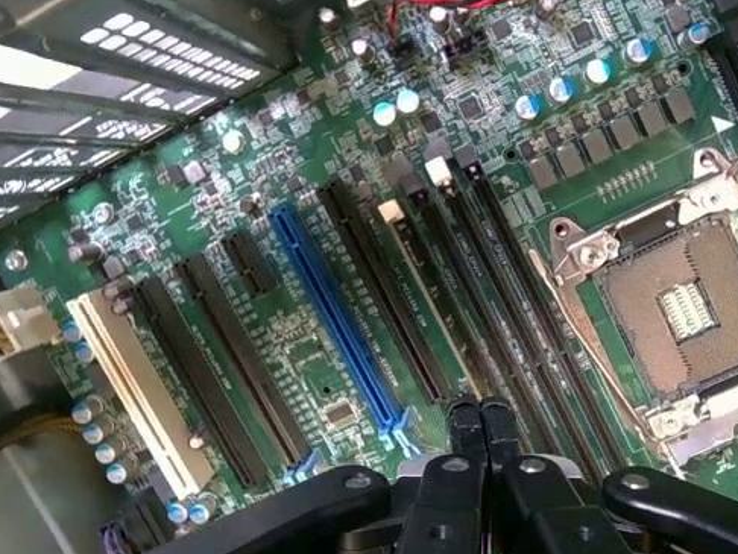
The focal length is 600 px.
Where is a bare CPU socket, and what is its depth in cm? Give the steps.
Pixel: (691, 302)
Endpoints: (659, 243), (722, 379)
Apparent size = √((722 − 659)² + (379 − 243)²) = 150 px
Real size ≈ 5.6 cm
Depth = focal length × real size ÷ apparent size = 600 × 5.6 ÷ 150 = 22.4 cm
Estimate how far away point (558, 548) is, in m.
0.08
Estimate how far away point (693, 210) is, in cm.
21.2
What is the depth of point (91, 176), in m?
0.23
